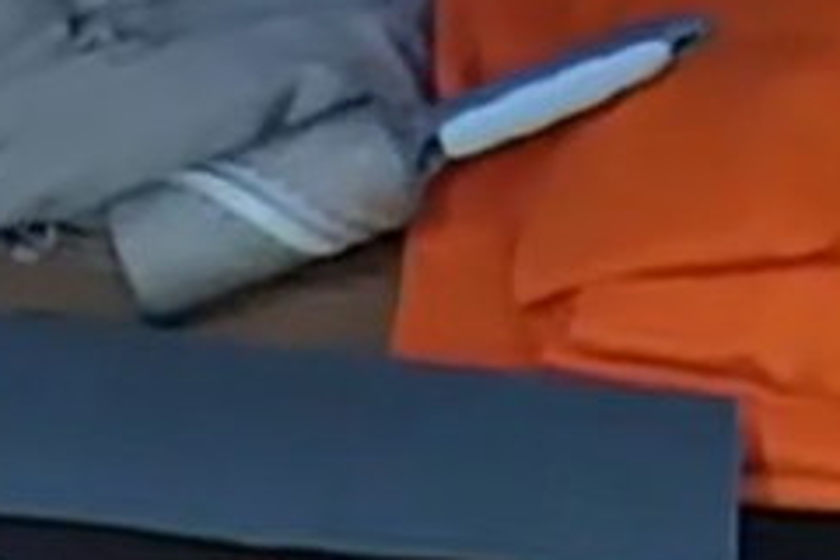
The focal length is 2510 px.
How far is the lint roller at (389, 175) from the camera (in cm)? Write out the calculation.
Edge pixels: (117, 262), (705, 32)
Physical size ~ 22.0 cm
Size in pixels = sqrt((705 - 117)**2 + (262 - 32)**2) = 631 px
Depth = focal length * physical size / size in pixels = 2510 * 22.0 / 631 = 87.5 cm
